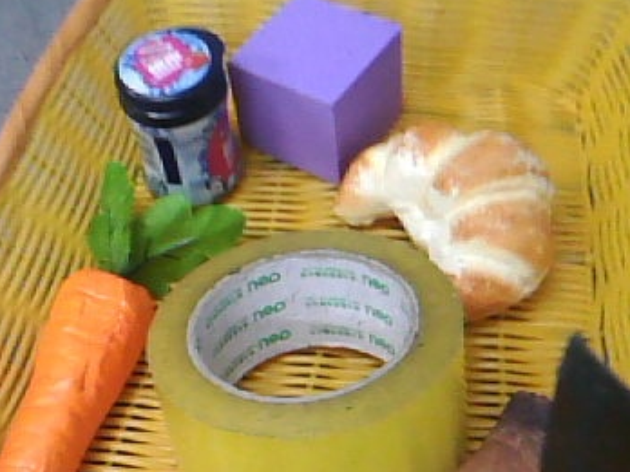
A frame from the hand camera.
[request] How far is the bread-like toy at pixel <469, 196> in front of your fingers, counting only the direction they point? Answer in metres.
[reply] Approx. 0.253 metres.
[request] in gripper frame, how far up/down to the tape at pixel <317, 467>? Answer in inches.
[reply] For the arm to point straight at the tape at pixel <317, 467>, its up/down shift in gripper coordinates is 4.2 inches down.
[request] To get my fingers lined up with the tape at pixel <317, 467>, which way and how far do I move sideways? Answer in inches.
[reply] Maybe 0.8 inches right.
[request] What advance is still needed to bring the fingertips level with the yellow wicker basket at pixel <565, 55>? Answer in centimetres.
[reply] The yellow wicker basket at pixel <565, 55>: 36.3 centimetres.
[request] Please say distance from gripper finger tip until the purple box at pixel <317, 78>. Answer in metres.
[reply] Distance is 0.303 metres.
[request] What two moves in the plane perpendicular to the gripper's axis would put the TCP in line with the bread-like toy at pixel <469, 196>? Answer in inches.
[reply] The gripper should go 3.6 inches right and 2.4 inches down.
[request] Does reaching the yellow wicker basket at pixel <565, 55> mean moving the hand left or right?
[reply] Easy: right.
